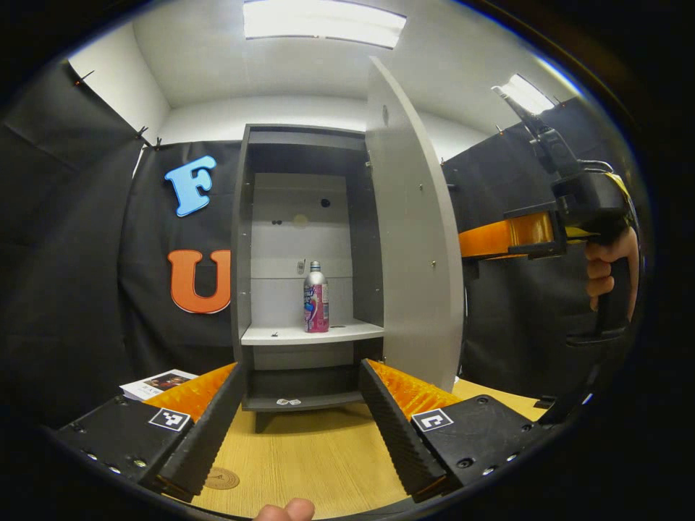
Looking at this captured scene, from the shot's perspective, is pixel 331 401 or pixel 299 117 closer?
pixel 331 401

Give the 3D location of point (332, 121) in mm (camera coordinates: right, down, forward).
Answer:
(-64, -1214, 1484)

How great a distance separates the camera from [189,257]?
770mm

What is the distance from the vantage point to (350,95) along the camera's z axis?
5.201 feet

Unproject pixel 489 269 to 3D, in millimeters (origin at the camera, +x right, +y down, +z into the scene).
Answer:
(727, 50, 1016)

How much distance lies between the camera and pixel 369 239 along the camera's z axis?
2.116 feet

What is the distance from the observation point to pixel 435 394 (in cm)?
10.0

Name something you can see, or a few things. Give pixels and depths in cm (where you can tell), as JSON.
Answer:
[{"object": "grey cabinet", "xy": [242, 239]}, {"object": "wooden table", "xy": [311, 456]}, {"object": "round wooden coaster", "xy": [221, 478]}, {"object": "silver bottle", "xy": [316, 298], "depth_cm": 53.5}]

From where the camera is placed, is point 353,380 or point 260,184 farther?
point 260,184

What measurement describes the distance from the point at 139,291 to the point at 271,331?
2.102 ft

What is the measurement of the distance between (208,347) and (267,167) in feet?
2.630

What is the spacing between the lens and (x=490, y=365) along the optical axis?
0.951 m

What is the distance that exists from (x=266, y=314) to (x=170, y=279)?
0.447 meters

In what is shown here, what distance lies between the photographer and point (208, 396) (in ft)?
0.284

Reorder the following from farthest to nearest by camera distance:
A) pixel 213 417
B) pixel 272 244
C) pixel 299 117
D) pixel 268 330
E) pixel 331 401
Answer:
pixel 299 117
pixel 272 244
pixel 268 330
pixel 331 401
pixel 213 417

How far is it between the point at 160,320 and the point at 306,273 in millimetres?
643

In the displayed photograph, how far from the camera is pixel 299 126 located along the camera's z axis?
545mm

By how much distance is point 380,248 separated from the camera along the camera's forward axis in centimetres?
57.4
